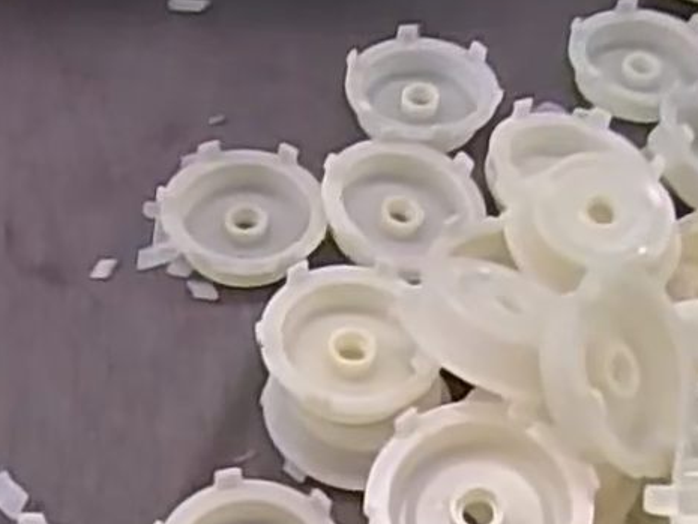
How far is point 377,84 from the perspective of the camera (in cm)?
44.5

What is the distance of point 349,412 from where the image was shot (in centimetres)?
32.2

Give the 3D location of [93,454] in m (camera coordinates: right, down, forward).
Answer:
(-0.078, 0.059, 0.337)

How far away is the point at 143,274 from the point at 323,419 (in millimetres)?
97

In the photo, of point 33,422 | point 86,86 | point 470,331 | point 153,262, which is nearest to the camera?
point 470,331

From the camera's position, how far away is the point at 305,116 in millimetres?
431

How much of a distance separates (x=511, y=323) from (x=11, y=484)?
0.15m

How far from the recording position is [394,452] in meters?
0.31

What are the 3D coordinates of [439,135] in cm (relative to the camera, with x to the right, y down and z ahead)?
(3.2, -4.6, 41.9)

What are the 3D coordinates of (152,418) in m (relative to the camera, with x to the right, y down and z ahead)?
(-0.061, 0.049, 0.347)

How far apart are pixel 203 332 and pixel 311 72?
0.416 ft

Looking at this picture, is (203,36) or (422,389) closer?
(422,389)

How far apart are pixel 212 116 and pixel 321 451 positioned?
0.16 metres

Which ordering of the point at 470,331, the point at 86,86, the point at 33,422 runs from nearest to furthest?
the point at 470,331
the point at 33,422
the point at 86,86

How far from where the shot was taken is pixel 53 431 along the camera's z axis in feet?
1.12

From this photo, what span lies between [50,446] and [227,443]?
5.5cm

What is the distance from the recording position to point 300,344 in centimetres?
33.3

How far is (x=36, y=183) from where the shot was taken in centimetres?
40.3

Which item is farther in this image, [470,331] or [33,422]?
[33,422]

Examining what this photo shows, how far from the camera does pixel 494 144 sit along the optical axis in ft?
1.32

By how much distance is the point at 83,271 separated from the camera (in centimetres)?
38.1

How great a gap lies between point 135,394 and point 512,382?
122mm
